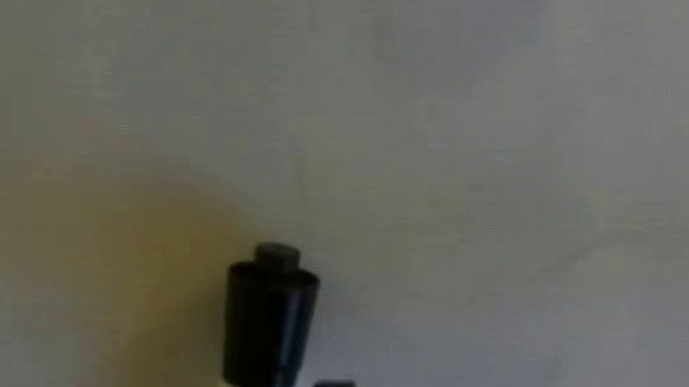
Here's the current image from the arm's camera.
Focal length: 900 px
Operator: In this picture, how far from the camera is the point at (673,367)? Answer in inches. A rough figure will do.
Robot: 8 inches
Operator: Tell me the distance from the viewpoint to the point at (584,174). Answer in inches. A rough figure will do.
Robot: 7 inches
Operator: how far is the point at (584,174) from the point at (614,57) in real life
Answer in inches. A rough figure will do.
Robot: 1 inch
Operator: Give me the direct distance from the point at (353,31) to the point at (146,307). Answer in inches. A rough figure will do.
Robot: 3 inches
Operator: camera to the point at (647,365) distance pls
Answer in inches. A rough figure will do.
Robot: 8 inches
